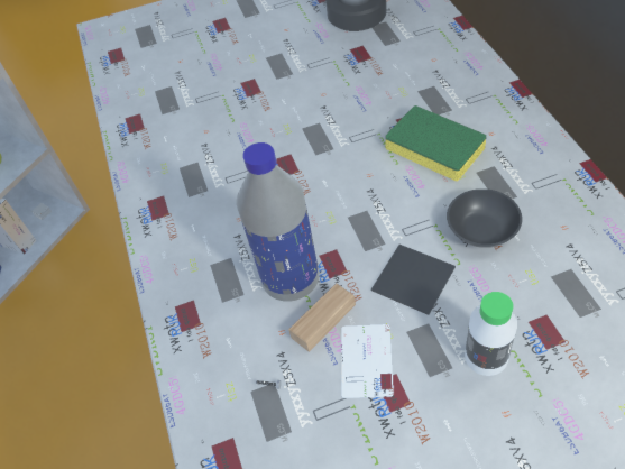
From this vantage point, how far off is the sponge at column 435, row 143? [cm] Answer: ~84.9 cm
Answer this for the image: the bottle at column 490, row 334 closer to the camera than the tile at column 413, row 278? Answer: yep
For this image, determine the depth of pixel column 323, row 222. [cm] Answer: ~82.0 cm
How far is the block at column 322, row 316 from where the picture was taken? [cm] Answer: ~70.8 cm
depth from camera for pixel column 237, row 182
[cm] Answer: ~88.2 cm
